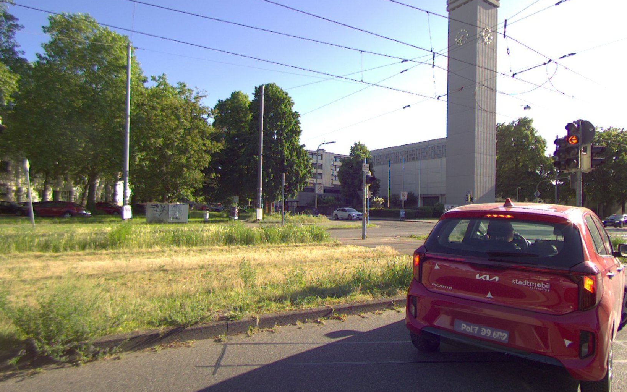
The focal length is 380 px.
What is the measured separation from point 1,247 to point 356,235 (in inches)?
469

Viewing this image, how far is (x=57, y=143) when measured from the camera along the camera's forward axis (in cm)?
3951

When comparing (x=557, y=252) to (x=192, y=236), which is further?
(x=192, y=236)

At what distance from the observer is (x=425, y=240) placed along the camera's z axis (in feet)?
11.2

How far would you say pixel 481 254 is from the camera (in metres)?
3.05

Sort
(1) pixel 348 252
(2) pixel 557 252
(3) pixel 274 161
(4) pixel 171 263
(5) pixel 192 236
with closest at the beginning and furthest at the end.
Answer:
(2) pixel 557 252 < (4) pixel 171 263 < (1) pixel 348 252 < (5) pixel 192 236 < (3) pixel 274 161

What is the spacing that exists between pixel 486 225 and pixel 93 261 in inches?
300

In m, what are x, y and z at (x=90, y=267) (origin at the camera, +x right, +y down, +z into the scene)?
(-4.27, 1.32, 7.37)

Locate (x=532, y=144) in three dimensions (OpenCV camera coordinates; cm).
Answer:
(3770, -844, 6336)

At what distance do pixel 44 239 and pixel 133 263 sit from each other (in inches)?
152

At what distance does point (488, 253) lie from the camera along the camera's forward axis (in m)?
2.97

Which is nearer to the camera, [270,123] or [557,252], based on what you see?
[557,252]

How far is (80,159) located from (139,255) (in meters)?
39.8

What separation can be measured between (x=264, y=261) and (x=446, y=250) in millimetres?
5817

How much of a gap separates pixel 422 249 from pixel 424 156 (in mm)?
78466

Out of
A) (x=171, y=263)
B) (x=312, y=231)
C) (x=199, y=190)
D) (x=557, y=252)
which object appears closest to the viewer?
(x=557, y=252)

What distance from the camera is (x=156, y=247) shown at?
10.6 meters

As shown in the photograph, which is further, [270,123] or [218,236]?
[270,123]

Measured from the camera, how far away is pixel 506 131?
6413 centimetres

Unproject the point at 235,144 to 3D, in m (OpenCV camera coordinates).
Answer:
(-9.85, -6.24, 48.51)

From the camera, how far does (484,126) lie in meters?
53.9

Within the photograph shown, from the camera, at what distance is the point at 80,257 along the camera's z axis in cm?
862

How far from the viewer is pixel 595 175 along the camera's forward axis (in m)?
58.5
